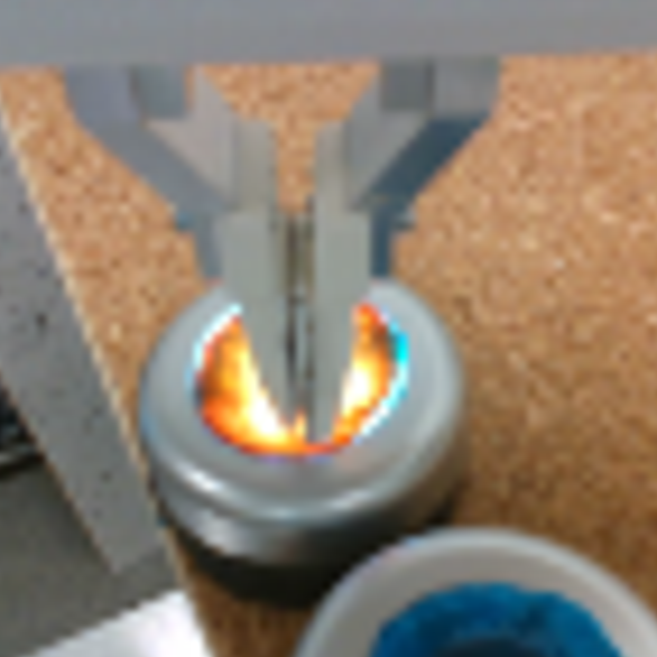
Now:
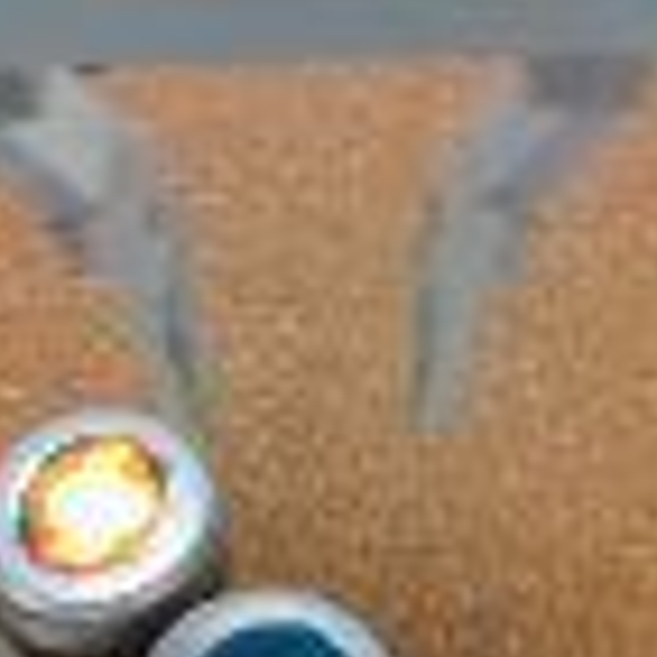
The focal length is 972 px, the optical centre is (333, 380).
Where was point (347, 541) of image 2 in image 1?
[639, 501]
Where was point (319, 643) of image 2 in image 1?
[586, 627]
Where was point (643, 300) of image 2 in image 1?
out of view
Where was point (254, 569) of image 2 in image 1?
[499, 509]
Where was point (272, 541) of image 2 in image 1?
[530, 478]
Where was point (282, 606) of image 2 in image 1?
[535, 561]
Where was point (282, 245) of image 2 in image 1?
[603, 108]
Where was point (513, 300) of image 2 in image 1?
out of view
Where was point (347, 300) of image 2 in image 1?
out of view
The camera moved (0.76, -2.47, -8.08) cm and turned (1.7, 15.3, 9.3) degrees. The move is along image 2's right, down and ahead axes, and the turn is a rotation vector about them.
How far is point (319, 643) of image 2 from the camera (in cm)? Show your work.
Match in image 1: (586, 627)
Lens distortion: small
Corrected for the turn = (586, 627) rotated by (-1.7, -15.3, -9.3) degrees = (360, 626)
Shift in x = 360 − 319 = 41 px
Pixels from centre = 360 − 333 = 27 px
Depth = (focal length × move right − pixels from centre × move ahead) ÷ shift = (972 × 0.76 − 27 × (-8.08)) ÷ 41 = (738.72 − (-218.16)) ÷ 41 = 956.88 ÷ 41 = 23.3 cm
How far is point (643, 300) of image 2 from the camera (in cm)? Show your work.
Match in image 1: out of view, so can't triangulate
Estimated depth ≈ 37.5 cm
